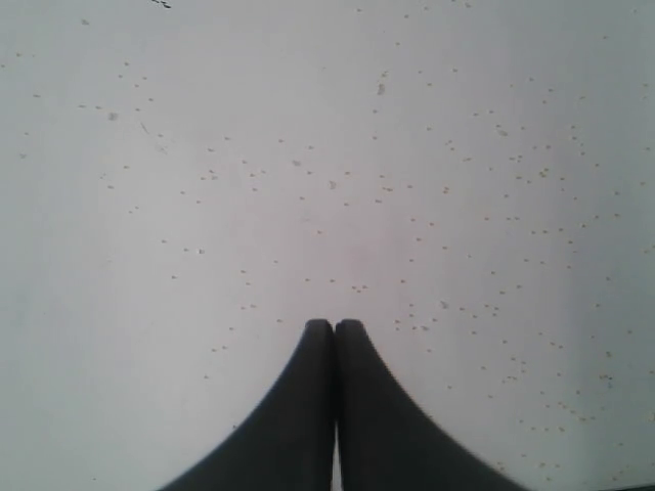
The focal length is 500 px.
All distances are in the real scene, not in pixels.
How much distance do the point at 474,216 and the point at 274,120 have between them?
123mm

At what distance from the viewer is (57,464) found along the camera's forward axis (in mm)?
282

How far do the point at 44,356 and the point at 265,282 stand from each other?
0.421 feet

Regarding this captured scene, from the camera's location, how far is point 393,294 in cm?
28.1

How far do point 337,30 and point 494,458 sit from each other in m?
0.253

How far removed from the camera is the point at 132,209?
0.282m

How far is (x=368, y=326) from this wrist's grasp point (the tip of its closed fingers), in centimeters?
16.5

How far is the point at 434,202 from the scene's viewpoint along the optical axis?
0.281m

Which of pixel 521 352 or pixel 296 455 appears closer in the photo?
pixel 296 455

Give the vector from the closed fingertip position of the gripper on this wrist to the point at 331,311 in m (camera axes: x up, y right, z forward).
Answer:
(-0.018, 0.001, 0.162)

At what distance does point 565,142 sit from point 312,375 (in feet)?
0.800

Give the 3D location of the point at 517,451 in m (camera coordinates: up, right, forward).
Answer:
(-0.126, 0.105, 0.280)

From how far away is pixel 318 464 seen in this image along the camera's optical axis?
0.064 metres

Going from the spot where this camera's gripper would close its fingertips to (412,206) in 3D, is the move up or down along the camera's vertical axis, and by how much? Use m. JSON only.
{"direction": "up", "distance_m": 0.041}

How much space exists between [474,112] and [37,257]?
255 millimetres

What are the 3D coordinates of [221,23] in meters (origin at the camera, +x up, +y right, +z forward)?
(0.111, -0.058, 0.282)

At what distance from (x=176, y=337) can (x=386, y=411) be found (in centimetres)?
22.7

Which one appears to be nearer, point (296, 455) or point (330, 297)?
point (296, 455)

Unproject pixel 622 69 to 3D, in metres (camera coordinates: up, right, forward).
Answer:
(0.084, 0.163, 0.279)

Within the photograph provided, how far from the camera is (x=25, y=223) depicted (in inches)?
11.09

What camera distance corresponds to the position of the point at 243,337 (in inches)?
11.10

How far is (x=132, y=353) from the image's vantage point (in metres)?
0.282

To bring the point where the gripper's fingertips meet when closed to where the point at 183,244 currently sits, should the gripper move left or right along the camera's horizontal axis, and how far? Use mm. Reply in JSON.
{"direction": "left", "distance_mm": 81}

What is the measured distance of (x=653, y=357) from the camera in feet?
0.918

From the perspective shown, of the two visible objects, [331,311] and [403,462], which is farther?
[331,311]
